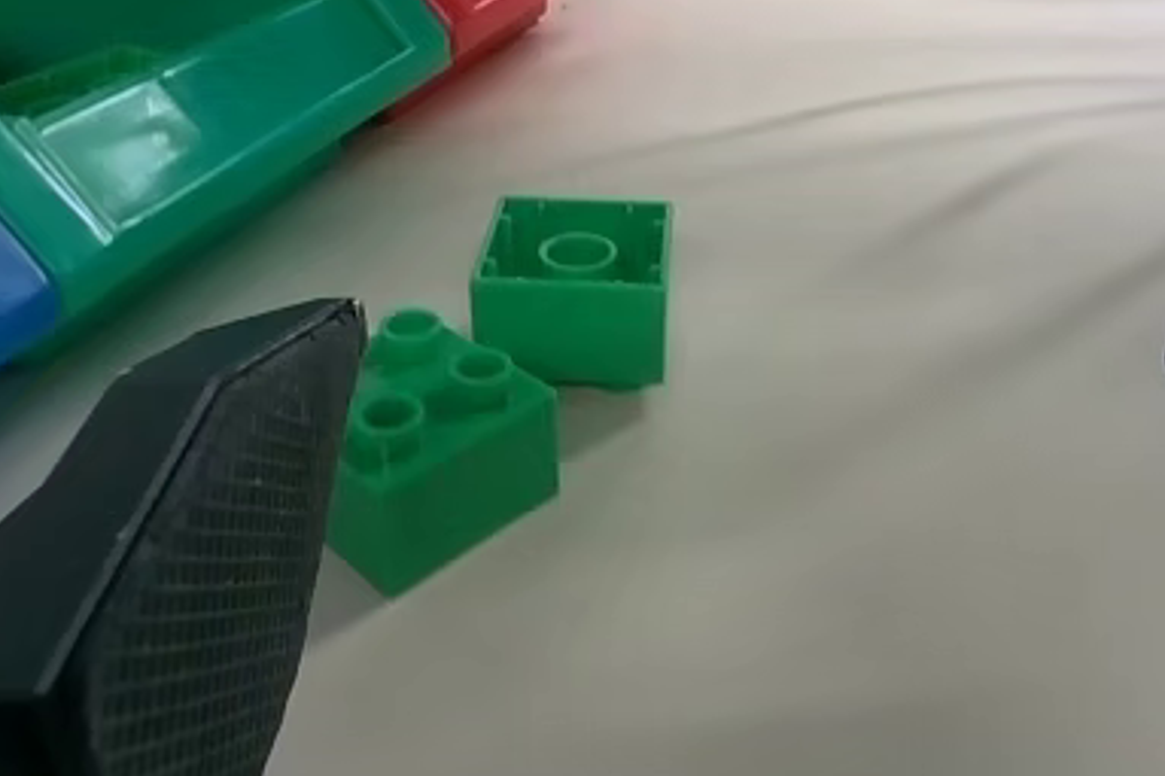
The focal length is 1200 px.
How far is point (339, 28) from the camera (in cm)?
25.3
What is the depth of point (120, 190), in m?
0.19
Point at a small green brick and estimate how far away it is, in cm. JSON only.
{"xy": [570, 281], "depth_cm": 19.8}
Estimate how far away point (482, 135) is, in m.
0.30
